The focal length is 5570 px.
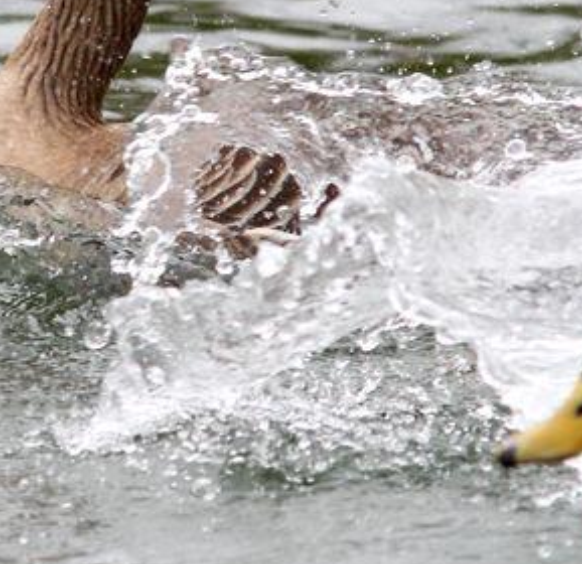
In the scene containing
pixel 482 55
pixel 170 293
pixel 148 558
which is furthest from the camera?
pixel 482 55

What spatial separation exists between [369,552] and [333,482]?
0.93 m

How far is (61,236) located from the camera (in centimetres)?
1814

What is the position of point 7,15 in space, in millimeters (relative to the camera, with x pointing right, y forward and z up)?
(-1183, 23204, 1112)

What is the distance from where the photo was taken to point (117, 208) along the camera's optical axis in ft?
59.6

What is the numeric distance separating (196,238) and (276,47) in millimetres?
4848

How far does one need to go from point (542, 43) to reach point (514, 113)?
12.8 feet

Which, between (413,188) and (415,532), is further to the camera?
(413,188)

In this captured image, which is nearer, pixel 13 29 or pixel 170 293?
pixel 170 293

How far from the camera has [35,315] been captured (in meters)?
17.0

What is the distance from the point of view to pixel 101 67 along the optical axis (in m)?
19.6

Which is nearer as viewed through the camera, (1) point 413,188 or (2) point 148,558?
(2) point 148,558

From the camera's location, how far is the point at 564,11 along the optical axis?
22934 mm

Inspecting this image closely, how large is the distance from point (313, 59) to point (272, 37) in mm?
505

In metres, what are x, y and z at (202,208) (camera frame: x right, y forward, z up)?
(-0.28, 17.47, 0.23)

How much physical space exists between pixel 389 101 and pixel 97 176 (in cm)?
100

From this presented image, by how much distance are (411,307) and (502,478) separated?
5.61 ft

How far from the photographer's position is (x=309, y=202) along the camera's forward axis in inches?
685

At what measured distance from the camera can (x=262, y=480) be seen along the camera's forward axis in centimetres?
1421

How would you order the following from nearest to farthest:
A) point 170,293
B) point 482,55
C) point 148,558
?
point 148,558, point 170,293, point 482,55

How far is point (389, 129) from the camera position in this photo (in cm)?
1801

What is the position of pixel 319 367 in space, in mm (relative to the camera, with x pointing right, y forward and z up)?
(79, 15667, -241)

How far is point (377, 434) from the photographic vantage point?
48.2ft
